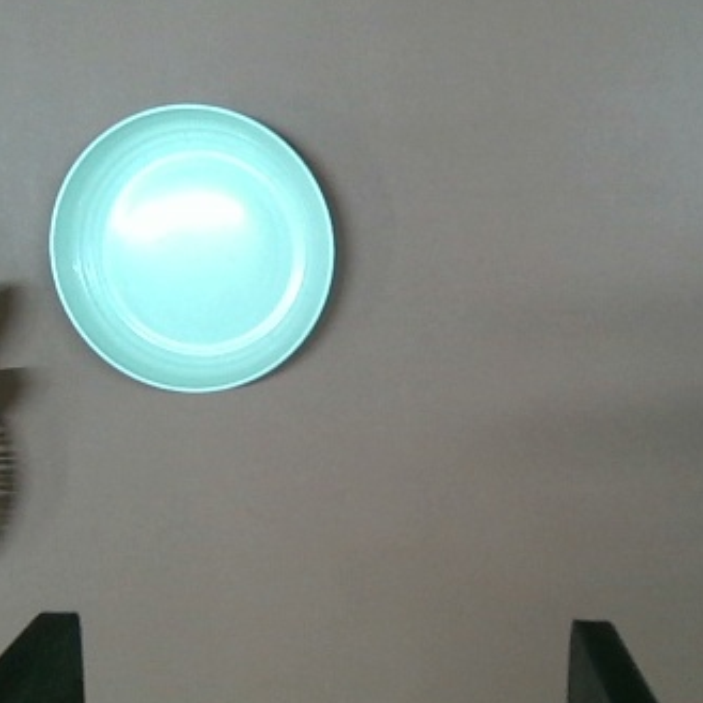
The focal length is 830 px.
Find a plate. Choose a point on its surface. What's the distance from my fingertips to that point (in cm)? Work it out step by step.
Where the fingertips would meet: at (326, 668), depth ≈ 16.4 cm
Plate: at (189, 229), depth ≈ 58.8 cm
Forward = object depth - fingertip depth = 58.8 - 16.4 = 42.4 cm
Right of the fingertips ≈ -12.4 cm
Down from the fingertips ≈ -15.1 cm
Total distance = √(forward² + right² + down²) = √(42.4² + (-12.4)² + (-15.1)²) = 46.7 cm
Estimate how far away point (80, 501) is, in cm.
62.6
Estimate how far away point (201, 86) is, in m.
0.579
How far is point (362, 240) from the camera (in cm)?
59.3
